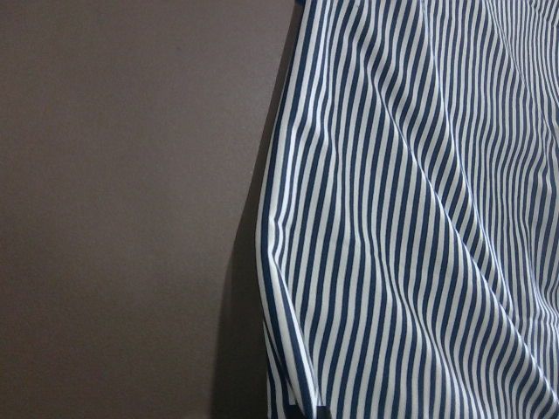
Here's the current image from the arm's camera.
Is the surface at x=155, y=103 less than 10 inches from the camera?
yes
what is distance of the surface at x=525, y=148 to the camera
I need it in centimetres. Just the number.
27.7
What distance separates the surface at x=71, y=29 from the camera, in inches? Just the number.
6.3
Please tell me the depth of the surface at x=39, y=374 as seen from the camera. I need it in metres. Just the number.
0.135
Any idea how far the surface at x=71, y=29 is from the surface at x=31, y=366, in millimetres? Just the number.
127
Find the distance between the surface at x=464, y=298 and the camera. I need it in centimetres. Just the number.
21.6
